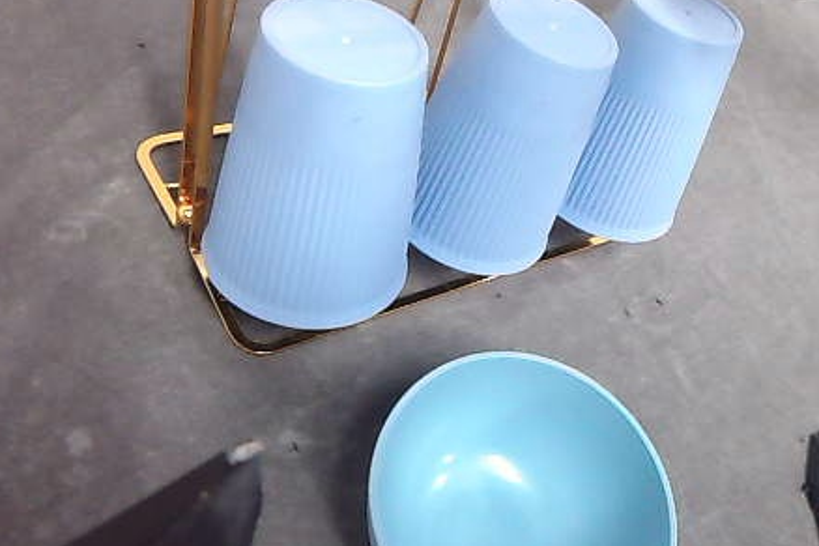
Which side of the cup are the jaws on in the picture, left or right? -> Right
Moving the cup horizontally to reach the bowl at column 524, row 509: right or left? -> Right
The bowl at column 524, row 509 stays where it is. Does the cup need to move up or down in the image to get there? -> Down
